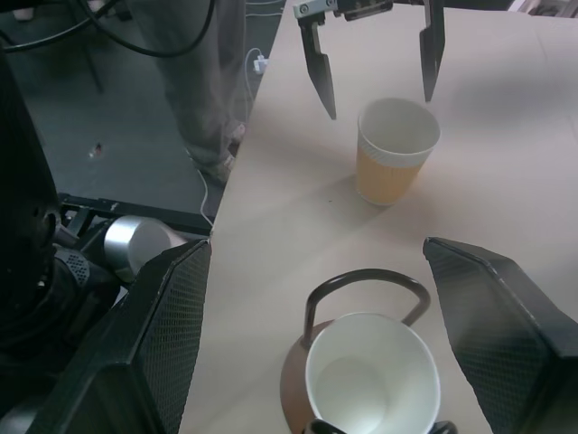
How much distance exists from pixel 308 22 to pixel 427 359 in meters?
0.240

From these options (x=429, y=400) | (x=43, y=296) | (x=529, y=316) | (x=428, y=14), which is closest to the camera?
(x=529, y=316)

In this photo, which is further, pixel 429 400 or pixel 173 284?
pixel 429 400

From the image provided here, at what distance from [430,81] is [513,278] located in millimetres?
243

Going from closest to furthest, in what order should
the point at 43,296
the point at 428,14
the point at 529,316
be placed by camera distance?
the point at 529,316, the point at 428,14, the point at 43,296

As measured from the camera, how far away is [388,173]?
317 millimetres

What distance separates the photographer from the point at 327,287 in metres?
0.211

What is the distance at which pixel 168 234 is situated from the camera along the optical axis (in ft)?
1.573

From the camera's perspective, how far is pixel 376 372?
26.9 cm

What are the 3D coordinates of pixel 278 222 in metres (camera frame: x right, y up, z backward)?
(-0.006, -0.004, -0.352)

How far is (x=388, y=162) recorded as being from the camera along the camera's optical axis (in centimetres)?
30.5

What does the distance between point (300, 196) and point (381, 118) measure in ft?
0.356

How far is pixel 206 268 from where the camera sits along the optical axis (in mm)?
97

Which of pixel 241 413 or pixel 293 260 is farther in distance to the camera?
pixel 293 260

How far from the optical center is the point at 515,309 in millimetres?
64

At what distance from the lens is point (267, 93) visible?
17.98 inches

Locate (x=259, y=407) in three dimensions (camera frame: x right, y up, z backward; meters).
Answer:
(-0.018, -0.139, -0.262)

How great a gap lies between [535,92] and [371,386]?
1.401ft

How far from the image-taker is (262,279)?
1.049 feet

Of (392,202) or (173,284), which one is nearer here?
(173,284)

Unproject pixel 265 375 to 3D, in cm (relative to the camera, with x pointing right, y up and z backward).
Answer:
(-1.5, -12.0, -27.3)

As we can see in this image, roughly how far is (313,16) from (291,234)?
184 mm

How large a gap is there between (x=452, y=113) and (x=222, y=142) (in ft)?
2.616
